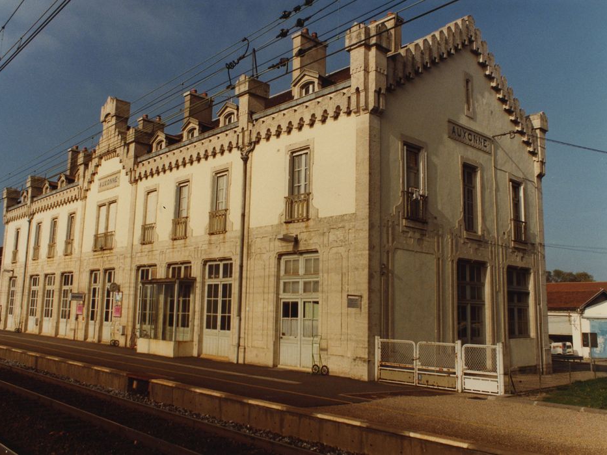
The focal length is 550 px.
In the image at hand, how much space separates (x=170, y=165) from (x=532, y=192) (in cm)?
1578

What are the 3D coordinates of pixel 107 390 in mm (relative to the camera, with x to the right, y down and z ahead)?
(-4971, 4137, 13979)

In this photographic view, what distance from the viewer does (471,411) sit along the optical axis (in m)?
10.7

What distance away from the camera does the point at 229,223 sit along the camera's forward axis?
20.9m

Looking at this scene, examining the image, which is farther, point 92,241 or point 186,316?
point 92,241

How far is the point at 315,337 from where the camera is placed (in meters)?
17.0

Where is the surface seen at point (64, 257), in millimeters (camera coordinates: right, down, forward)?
(-14462, 1788, 33271)

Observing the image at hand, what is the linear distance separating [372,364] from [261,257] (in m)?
5.94

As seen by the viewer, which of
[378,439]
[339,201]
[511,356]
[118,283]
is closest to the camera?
[378,439]

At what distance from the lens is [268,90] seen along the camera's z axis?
70.0 ft

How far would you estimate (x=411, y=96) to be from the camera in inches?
705

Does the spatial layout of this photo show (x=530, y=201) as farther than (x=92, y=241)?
No

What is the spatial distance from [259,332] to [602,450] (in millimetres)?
12333

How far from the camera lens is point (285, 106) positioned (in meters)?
19.0

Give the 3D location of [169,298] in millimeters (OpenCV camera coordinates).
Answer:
(-5495, 2921, 22567)

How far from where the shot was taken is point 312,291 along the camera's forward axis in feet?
57.2

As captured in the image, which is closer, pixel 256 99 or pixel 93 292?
pixel 256 99

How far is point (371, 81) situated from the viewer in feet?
53.1

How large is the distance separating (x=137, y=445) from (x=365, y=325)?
8.00 metres

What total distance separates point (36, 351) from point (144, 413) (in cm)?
1387

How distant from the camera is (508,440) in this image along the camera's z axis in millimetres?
8333

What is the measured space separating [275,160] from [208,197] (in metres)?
4.28

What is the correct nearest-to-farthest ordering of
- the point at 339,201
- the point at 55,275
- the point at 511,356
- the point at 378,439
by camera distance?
1. the point at 378,439
2. the point at 339,201
3. the point at 511,356
4. the point at 55,275
